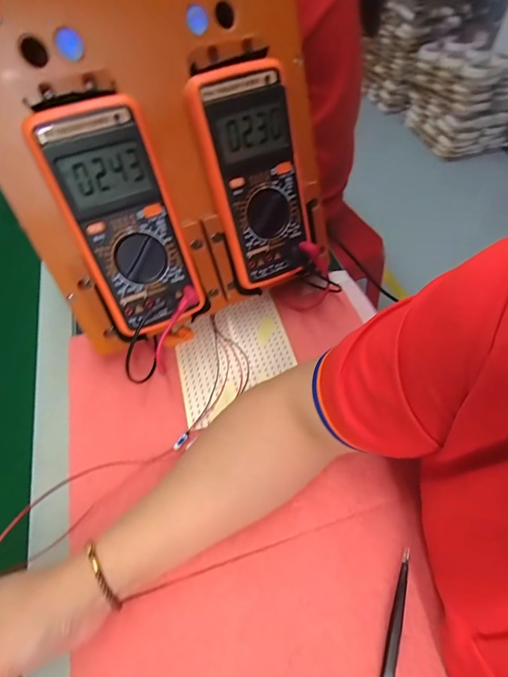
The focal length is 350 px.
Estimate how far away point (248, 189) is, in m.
0.304
